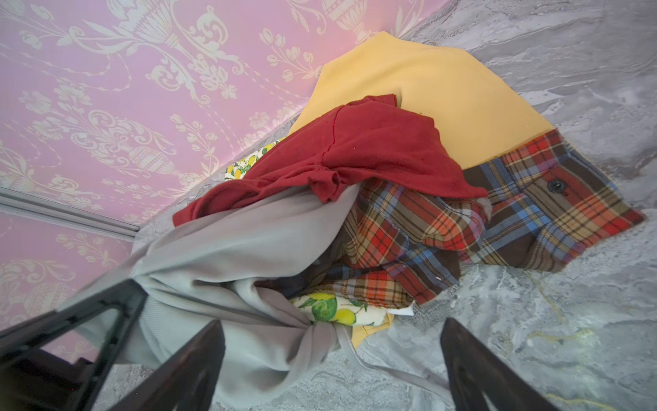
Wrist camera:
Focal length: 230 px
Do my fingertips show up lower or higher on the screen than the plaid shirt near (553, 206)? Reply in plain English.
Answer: In the picture, the fingertips appear lower than the plaid shirt near (553, 206).
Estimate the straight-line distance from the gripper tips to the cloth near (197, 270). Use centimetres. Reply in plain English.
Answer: Straight-line range from the fingertips to the cloth near (197, 270): 10.4 cm.
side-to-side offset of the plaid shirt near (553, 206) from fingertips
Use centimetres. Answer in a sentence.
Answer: The left/right gap between the gripper fingers and the plaid shirt measures 21.4 cm to the right.
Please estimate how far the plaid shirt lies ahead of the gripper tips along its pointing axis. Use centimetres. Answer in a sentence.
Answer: The plaid shirt lies ahead of the gripper tips, along the gripper axis, by 12.9 cm.
